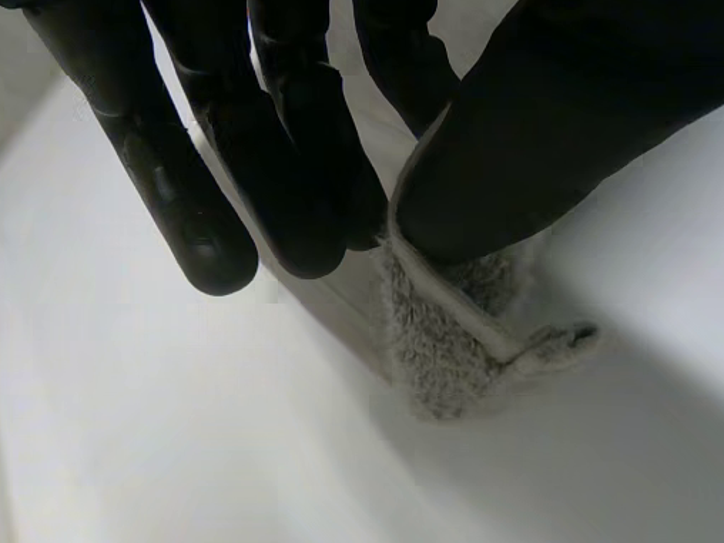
The surface at x=143, y=264 sits deeper in the scene than the surface at x=203, y=416, by 10.4 centimetres.
The surface at x=357, y=499 sits deeper in the scene than the surface at x=636, y=362, by 4.2 centimetres.
The surface at x=52, y=317 sits deeper in the scene than the surface at x=616, y=473, by 27.4 centimetres.
By my estimate, the surface at x=36, y=309 is 50.0 centimetres from the camera.
